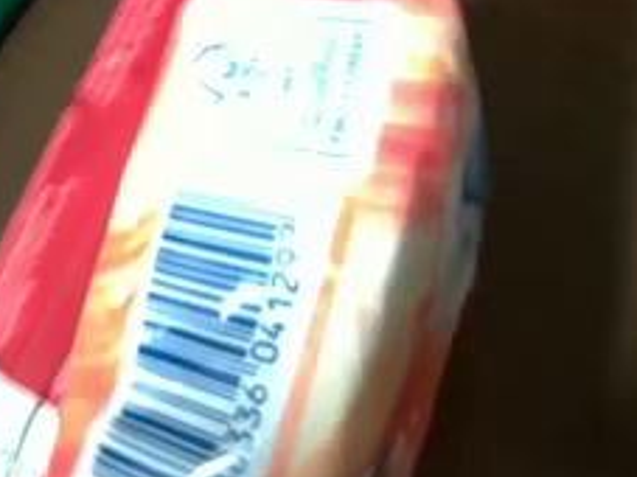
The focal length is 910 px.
Q: Which sits closer to the camera, the point at (276,49) or the point at (615,116), in this frame?
A: point at (276,49)
Q: need distance the point at (127,338) to the point at (601,124)
(Unit: inches)
A: 2.7
Q: Along the viewing direction, how far away is the point at (618,82), in inches?
A: 4.6
Q: Seen from the camera, which is farther off, the point at (601,124) or the point at (127,338)?
A: point at (601,124)
Q: Could you check if the point at (262,416) is closer to the camera than 1.8 inches? Write 1 for yes and 0 for no.
A: 0
Q: camera to the point at (116,293) distance pls
(Unit: inches)
A: 2.9
